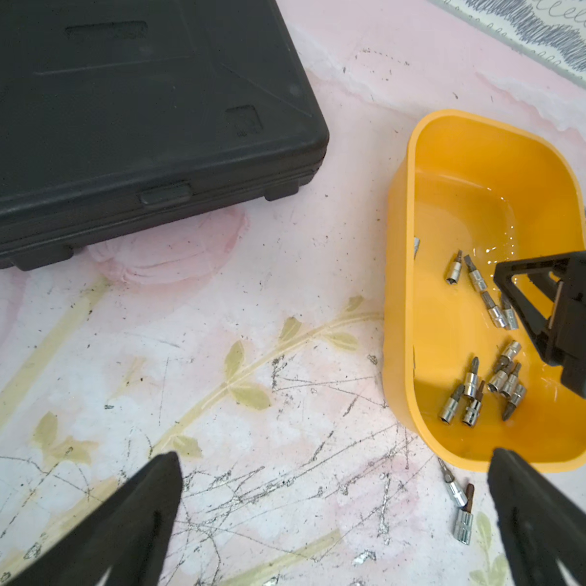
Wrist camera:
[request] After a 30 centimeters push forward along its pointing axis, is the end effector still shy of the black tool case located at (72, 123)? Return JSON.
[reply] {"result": false}
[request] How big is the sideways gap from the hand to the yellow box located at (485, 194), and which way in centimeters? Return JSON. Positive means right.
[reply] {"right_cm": 15.1}
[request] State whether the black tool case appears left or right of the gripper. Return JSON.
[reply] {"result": "left"}
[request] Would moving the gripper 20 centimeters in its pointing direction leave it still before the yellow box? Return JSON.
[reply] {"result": true}
